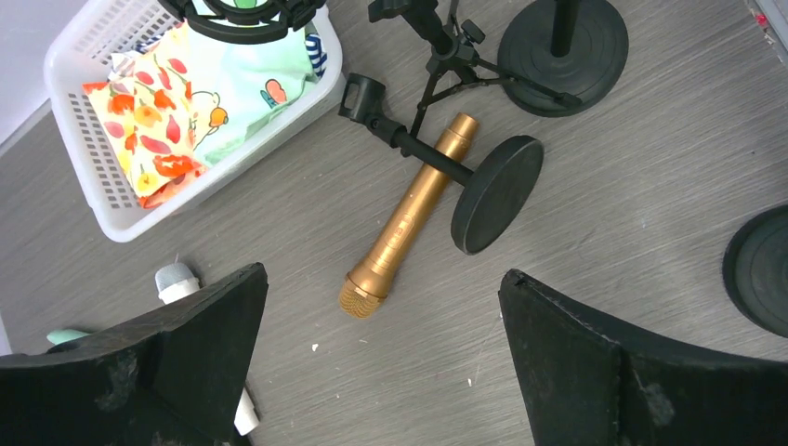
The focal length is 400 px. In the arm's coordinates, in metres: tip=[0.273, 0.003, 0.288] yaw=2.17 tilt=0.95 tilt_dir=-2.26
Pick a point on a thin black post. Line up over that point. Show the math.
Thin black post: at (562, 32)
Going straight down, the gripper lands at: (478, 253)
Offset right in the picture: about 0.072 m
Offset up in the picture: about 0.177 m
Picture right, in the arm's axes = (cos(yaw), sin(yaw)) = (cos(2.17), sin(2.17)) = (-0.564, 0.826)
Picture up, in the arm's axes = (-sin(yaw), cos(yaw)) = (-0.826, -0.564)
Move = offset right * picture right + offset up * picture up = 0.072 * (-0.564, 0.826) + 0.177 * (-0.826, -0.564) = (-0.187, -0.040) m
Target = tip + move = (0.273, 0.003) + (-0.187, -0.040) = (0.086, -0.037) m
Length of the move = sqrt((-0.187)^2 + (-0.040)^2) = 0.191 m
Lined up already (within 0.02 m)? 0.191 >= 0.02, so no
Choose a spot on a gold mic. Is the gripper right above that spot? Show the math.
Gold mic: at (370, 278)
Going straight down, the gripper lands at: (478, 253)
Offset right in the picture: about -0.109 m
Offset up in the picture: about -0.026 m
Picture right, in the arm's axes = (cos(yaw), sin(yaw)) = (cos(2.17), sin(2.17)) = (-0.564, 0.826)
Picture up, in the arm's axes = (-sin(yaw), cos(yaw)) = (-0.826, -0.564)
Move = offset right * picture right + offset up * picture up = -0.109 * (-0.564, 0.826) + (-0.026) * (-0.826, -0.564) = (0.083, -0.075) m
Target = tip + move = (0.273, 0.003) + (0.083, -0.075) = (0.356, -0.072) m
Length of the move = sqrt(0.083^2 + (-0.075)^2) = 0.112 m
Lined up (within 0.02 m)? 0.112 >= 0.02, so no
